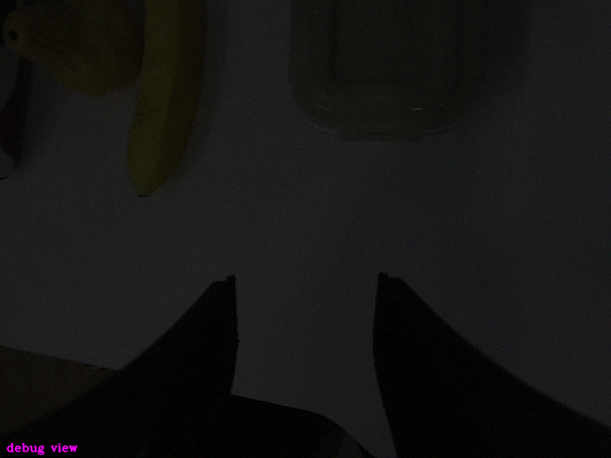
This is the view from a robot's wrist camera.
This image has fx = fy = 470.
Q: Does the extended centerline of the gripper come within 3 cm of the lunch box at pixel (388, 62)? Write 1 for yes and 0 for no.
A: 0
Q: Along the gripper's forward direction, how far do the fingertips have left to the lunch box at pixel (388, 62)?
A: About 15.6 cm
